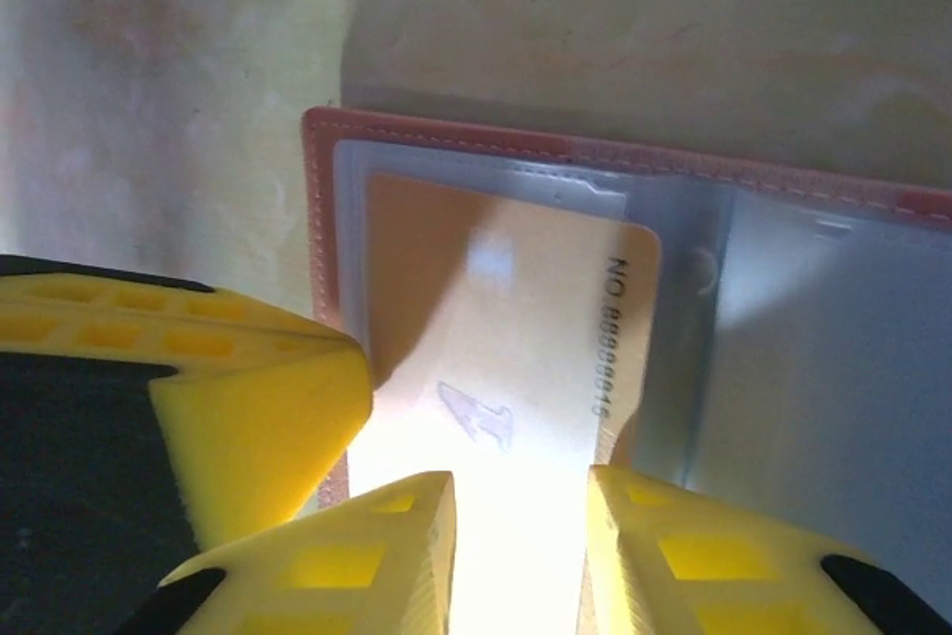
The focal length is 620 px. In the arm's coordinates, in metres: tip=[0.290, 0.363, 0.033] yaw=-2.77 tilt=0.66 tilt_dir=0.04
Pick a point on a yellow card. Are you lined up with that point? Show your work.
Yellow card: at (505, 302)
Going straight down, the gripper lands at: (552, 470)
Gap right in the image ≈ -0.007 m
Gap up in the image ≈ 0.028 m
Image right, in the arm's axes = (cos(yaw), sin(yaw)) = (cos(-2.77), sin(-2.77)) = (-0.932, -0.363)
Image up, in the arm's axes = (-sin(yaw), cos(yaw)) = (0.363, -0.932)
Move = gap right × image right + gap up × image up = -0.007 × (-0.932, -0.363) + 0.028 × (0.363, -0.932) = (0.017, -0.024) m
New position = tip + move = (0.290, 0.363) + (0.017, -0.024) = (0.307, 0.339) m
Distance to move = √(0.017² + (-0.024)²) = 0.029 m
Lined up (within 0.02 m)? 0.029 ≥ 0.02, so no
